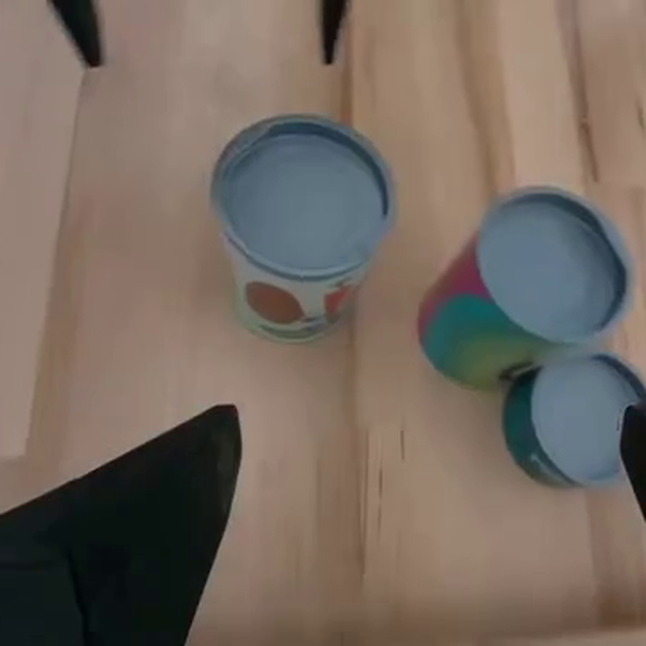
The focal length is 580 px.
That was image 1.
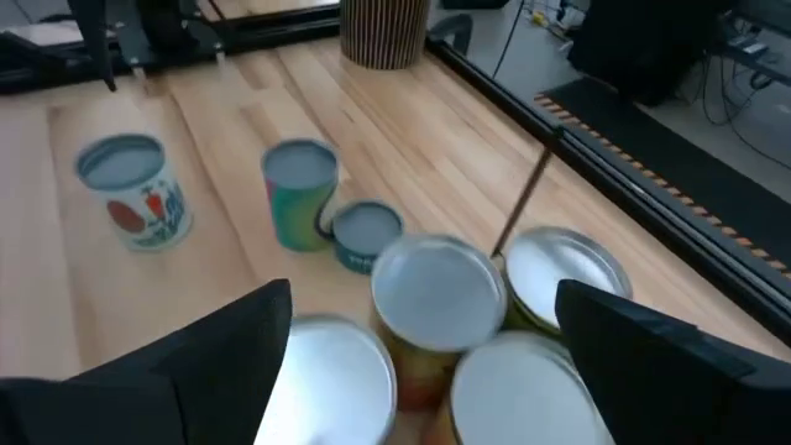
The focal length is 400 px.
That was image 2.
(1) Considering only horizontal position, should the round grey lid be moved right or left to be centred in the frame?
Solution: Left
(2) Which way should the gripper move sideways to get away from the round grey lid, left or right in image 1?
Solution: Left
